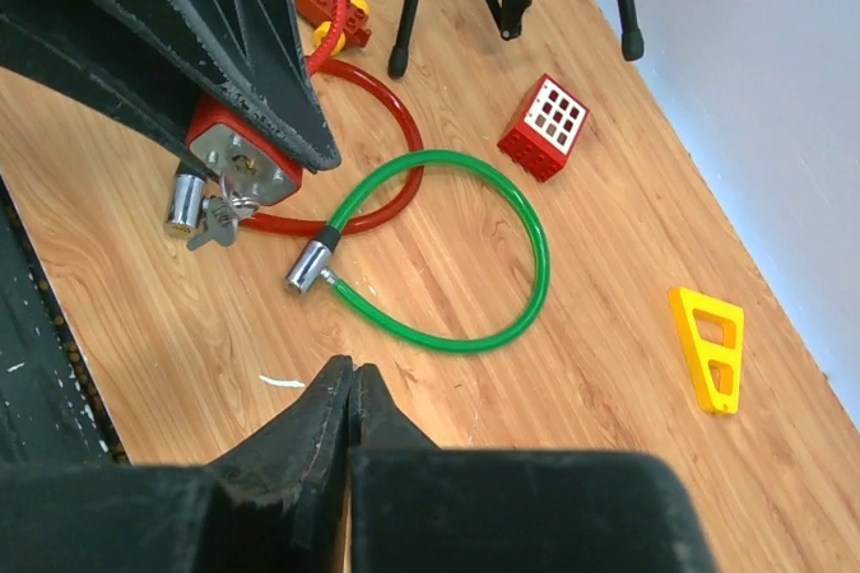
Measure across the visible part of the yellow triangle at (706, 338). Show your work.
True span ~ 12.2 cm
Edge pixels: (706, 296), (706, 410)
Span in the image = 410 - 296 = 114 px
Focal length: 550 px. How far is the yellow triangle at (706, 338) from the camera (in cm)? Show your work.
Distance = focal length * true span / span in the image = 550 * 12.2 / 114 = 58.9 cm
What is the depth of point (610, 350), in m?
0.52
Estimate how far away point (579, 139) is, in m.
0.60
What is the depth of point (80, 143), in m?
0.39
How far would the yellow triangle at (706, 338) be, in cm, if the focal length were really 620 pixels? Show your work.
Distance = focal length * true span / span in the image = 620 * 12.2 / 114 = 66.4 cm
